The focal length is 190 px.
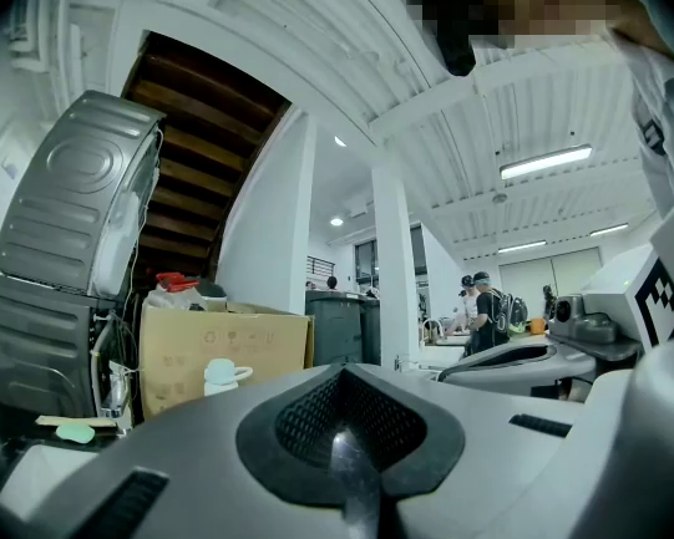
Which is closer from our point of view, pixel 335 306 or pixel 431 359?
pixel 335 306

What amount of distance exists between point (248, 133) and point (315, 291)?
57.10 inches

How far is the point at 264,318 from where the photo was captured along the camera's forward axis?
0.55 m

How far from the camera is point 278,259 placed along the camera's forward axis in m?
1.04

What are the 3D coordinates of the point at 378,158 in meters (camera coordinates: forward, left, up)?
(1.692, -0.403, 1.103)

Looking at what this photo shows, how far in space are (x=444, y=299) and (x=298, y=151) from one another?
18.245 feet

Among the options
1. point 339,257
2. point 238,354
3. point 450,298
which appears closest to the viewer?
point 238,354

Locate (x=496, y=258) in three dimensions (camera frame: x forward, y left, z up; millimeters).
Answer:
(4282, -4424, 339)

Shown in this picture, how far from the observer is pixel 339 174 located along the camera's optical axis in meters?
4.61

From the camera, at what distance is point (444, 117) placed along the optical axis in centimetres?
137.7

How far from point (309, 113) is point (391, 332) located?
6.081ft

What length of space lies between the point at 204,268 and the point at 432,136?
2.99m

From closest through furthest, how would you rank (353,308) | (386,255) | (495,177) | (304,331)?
1. (304,331)
2. (353,308)
3. (386,255)
4. (495,177)

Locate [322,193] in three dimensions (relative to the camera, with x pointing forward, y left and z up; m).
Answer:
(5.295, 0.440, 2.234)

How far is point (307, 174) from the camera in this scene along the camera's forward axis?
3.659 feet

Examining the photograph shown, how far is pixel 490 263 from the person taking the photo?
441.4cm

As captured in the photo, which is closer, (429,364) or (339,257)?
(429,364)

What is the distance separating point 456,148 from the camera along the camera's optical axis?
1.70 m

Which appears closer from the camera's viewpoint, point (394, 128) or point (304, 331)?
point (304, 331)

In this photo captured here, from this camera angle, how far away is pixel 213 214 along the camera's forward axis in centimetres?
166.9

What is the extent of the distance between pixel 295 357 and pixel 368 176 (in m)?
5.01

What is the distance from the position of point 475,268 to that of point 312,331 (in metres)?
5.73

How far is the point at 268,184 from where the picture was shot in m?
1.45
